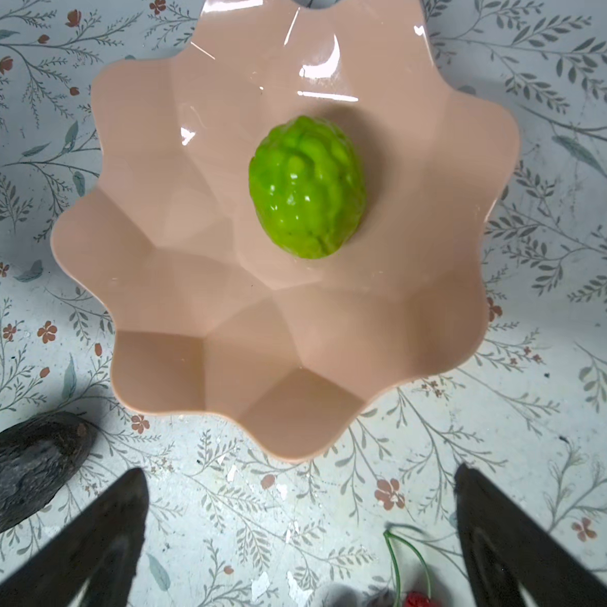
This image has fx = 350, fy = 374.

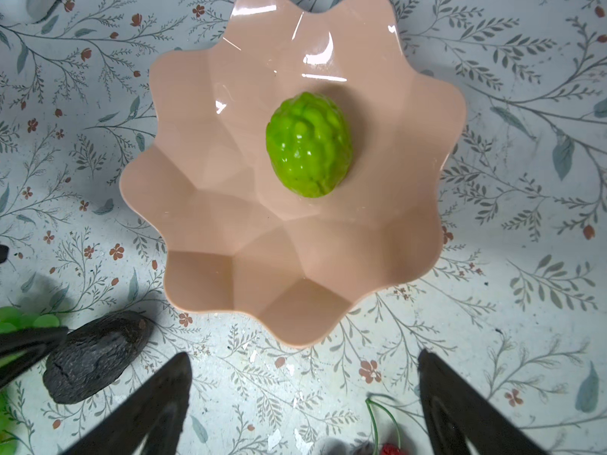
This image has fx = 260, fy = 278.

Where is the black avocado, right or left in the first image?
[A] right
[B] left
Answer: B
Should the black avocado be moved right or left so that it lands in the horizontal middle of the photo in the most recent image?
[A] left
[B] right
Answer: B
